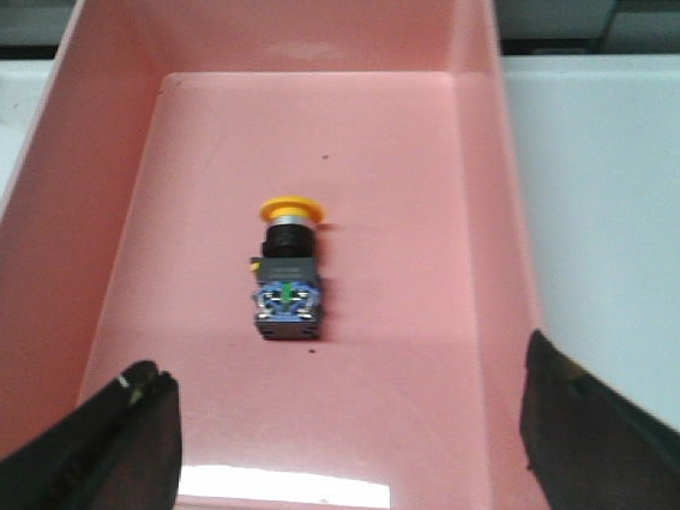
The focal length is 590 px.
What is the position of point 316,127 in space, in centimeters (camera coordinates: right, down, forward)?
(-1.7, -8.9, 41.2)

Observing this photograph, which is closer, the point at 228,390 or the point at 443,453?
the point at 443,453

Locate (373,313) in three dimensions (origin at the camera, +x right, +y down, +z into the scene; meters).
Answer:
(0.020, 0.034, 0.345)

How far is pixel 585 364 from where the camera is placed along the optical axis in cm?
32.9

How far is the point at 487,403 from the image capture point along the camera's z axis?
1.011 feet

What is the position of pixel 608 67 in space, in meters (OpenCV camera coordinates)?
(0.194, -0.135, 0.428)

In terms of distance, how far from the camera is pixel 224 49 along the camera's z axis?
0.419 m

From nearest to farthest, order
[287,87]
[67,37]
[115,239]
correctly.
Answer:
[67,37] < [115,239] < [287,87]

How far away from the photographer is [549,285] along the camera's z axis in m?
0.351

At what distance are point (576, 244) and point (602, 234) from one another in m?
0.018

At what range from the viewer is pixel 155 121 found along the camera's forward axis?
420 millimetres

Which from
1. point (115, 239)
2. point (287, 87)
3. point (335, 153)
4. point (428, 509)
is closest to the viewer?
point (428, 509)

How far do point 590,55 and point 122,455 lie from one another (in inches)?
17.43

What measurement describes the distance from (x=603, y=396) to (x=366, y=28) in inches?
13.91

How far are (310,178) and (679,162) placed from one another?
0.240 meters

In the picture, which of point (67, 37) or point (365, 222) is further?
point (365, 222)

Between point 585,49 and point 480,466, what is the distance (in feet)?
1.049

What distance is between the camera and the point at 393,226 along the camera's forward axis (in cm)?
37.3

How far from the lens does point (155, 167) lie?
40.2 cm

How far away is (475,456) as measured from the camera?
0.302 m

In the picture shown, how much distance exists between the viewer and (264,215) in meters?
0.351

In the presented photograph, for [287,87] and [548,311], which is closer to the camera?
[548,311]

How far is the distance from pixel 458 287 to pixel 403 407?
3.11 inches
